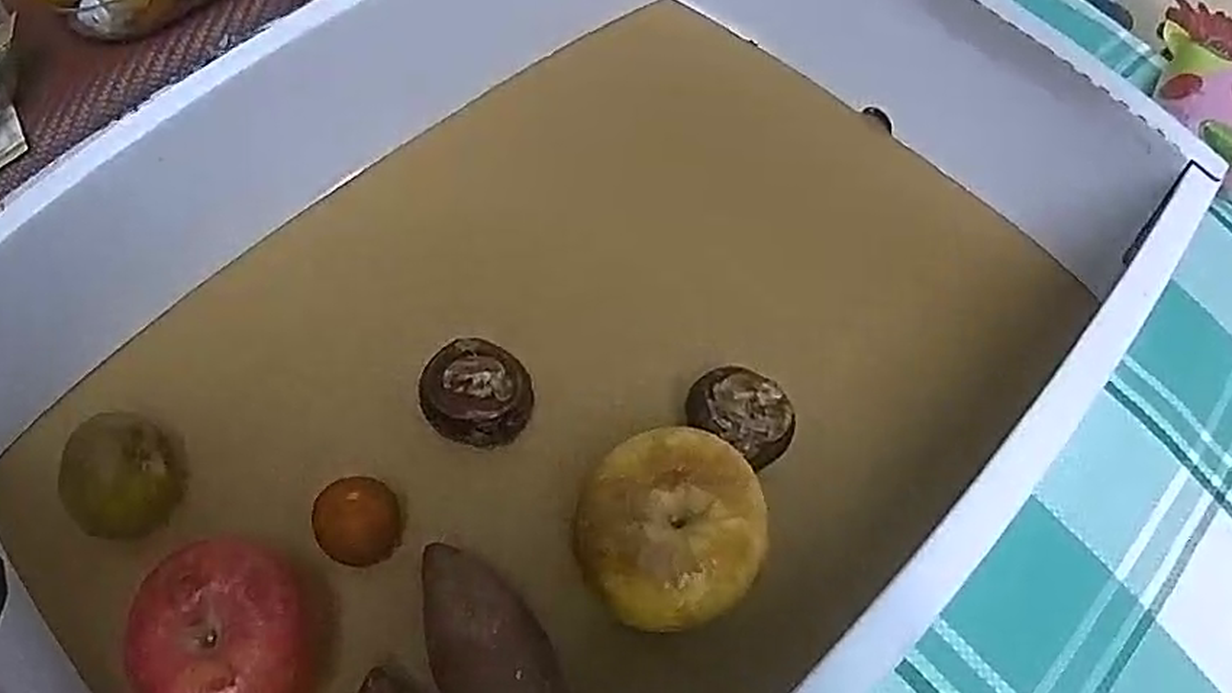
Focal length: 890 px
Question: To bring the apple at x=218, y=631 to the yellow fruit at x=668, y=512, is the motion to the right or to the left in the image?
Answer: right

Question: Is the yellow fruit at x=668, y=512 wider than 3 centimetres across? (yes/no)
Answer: yes

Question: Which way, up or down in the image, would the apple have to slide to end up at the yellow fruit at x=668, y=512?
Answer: up

